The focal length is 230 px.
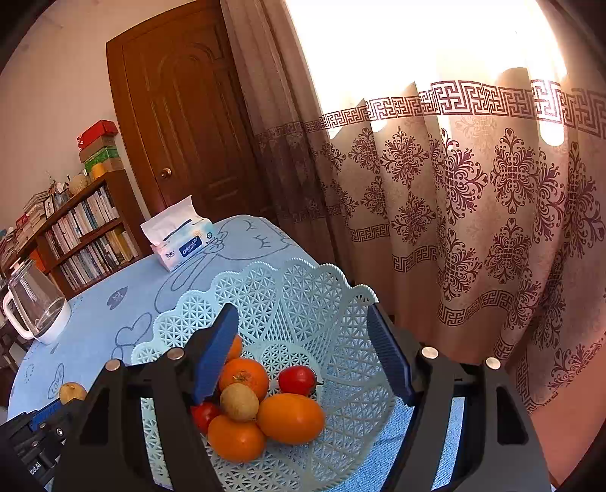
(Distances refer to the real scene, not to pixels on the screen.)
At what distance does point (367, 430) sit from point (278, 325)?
14.2 centimetres

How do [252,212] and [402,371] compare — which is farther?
[252,212]

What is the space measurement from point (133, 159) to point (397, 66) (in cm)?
142.5

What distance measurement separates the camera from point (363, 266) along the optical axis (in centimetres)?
85.1

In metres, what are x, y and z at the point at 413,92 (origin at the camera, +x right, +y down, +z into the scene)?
(0.254, -0.350, 0.391)

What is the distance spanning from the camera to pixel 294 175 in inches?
39.48

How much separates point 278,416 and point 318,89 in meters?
0.758

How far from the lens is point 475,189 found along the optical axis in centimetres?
26.0

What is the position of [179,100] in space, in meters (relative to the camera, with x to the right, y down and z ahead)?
(-0.715, -0.869, 1.030)

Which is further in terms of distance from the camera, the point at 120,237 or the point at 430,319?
the point at 120,237

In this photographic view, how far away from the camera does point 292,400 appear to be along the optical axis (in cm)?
12.0

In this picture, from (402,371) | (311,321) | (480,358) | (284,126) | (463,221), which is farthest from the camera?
(284,126)

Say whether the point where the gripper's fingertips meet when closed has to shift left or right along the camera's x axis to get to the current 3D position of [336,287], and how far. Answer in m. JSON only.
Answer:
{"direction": "right", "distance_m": 0.028}

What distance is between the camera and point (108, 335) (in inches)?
10.25

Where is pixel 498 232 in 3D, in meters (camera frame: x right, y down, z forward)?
(0.357, -0.028, 0.307)

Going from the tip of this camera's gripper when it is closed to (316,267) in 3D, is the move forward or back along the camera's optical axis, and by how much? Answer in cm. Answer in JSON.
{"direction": "forward", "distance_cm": 7.4}

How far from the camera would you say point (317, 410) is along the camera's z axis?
116 millimetres

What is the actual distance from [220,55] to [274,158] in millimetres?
841

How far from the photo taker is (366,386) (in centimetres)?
12.3

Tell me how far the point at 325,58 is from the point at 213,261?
65.5cm

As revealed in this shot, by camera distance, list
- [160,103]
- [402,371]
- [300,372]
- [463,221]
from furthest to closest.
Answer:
1. [160,103]
2. [463,221]
3. [300,372]
4. [402,371]

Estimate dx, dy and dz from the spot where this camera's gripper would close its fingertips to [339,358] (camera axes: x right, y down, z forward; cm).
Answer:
(2.9, 5.0, 3.5)

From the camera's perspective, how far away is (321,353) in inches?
7.11

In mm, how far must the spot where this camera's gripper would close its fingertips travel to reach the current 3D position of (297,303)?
87

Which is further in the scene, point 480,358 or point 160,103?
point 160,103

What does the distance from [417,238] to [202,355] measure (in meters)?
0.609

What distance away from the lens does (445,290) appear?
0.382 meters
